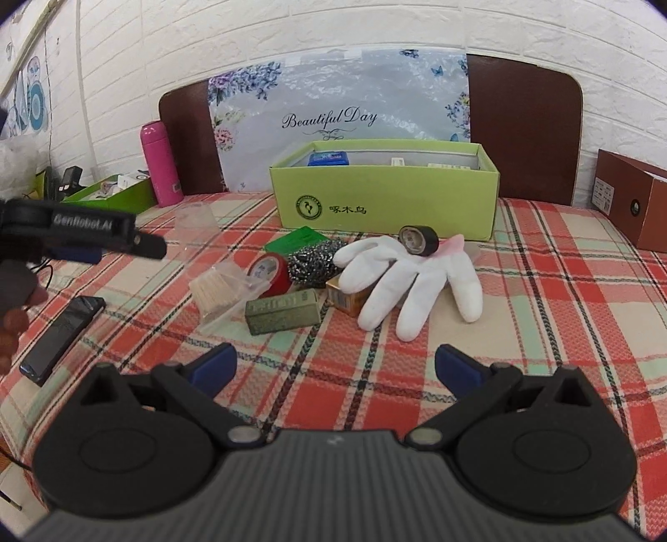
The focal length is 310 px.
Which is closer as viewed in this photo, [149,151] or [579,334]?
[579,334]

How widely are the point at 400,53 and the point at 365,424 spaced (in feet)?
1.664

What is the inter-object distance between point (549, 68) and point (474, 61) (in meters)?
0.139

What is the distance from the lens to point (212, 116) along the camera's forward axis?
537mm

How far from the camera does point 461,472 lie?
0.044 meters

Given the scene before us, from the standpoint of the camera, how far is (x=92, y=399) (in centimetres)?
6.0

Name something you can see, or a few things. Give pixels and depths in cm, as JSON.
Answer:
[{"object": "cluttered plaid-clothed desk", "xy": [562, 292], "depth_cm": 25.8}]

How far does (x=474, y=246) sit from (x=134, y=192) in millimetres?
664

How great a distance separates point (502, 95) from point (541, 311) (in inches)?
14.19

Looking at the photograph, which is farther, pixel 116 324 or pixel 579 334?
pixel 116 324

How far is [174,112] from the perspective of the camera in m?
0.561

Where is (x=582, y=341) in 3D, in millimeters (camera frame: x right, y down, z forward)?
(216, 61, 202)

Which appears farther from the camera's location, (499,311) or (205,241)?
(205,241)

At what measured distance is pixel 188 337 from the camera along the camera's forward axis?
0.257 m

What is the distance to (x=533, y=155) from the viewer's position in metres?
0.419

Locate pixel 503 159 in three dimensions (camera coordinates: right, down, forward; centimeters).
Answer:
(28.3, -18.8, 44.2)

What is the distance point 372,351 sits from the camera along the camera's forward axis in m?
0.230

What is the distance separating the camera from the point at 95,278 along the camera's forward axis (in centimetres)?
36.0
